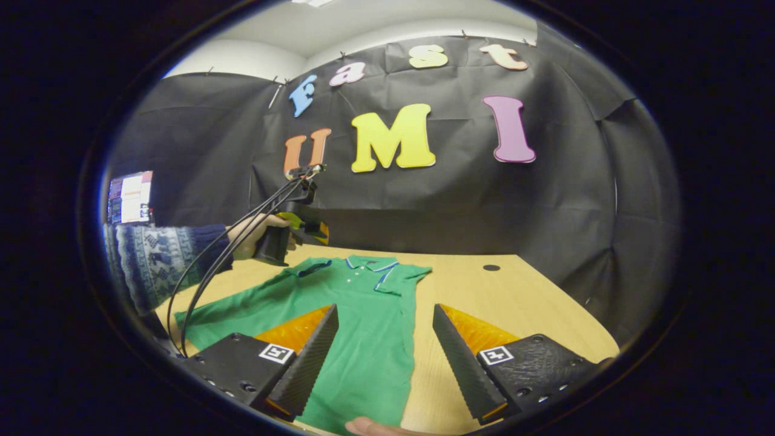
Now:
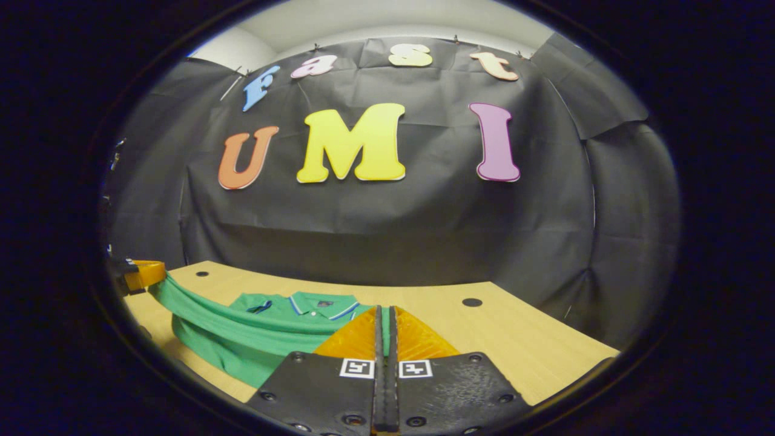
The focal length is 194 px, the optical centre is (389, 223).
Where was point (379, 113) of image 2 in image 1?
[410, 113]
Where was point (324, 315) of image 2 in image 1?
[370, 269]
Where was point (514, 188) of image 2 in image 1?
[533, 168]
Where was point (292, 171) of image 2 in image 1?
[347, 163]
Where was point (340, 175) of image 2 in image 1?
[385, 165]
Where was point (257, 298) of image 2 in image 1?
[320, 260]
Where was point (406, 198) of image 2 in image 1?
[437, 180]
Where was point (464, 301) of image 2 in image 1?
[484, 266]
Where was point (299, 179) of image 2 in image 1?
[353, 169]
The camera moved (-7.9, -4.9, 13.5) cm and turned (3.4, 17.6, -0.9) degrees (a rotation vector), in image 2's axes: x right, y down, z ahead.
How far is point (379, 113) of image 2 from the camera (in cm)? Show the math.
Match in image 1: (410, 113)
Lens distortion: too large to triangulate
Depth by eye ≈ 54.5 cm
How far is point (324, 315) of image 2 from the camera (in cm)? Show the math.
Match in image 1: (370, 269)
Lens distortion: too large to triangulate
Depth by eye ≈ 36.0 cm
